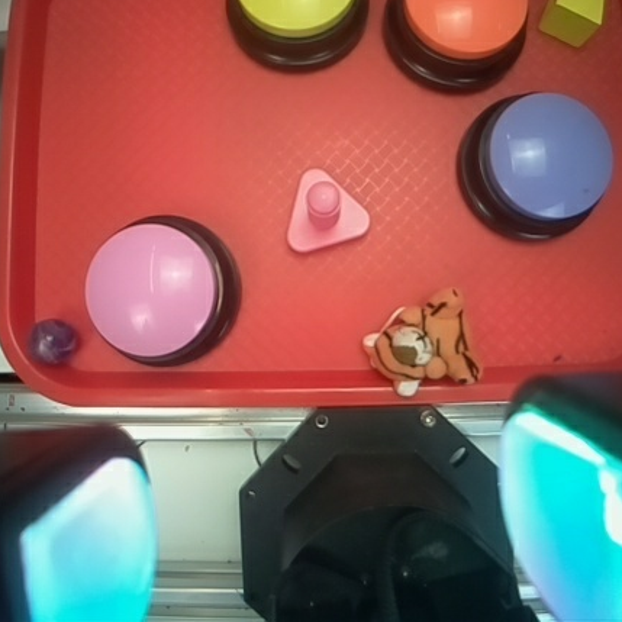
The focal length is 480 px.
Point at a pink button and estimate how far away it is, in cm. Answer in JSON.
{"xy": [151, 287], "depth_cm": 24.1}
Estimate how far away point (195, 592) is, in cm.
26.9
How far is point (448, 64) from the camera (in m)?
0.270
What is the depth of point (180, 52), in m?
0.285
